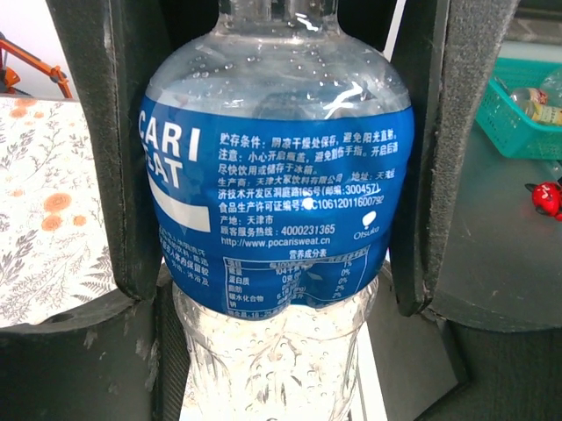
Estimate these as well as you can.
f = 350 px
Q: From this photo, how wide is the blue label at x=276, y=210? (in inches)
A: 2.0in
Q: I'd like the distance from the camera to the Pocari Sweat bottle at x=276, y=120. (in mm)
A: 56mm
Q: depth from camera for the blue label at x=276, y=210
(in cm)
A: 6.2cm
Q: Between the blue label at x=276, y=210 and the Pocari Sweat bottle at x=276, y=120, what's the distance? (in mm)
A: 16mm
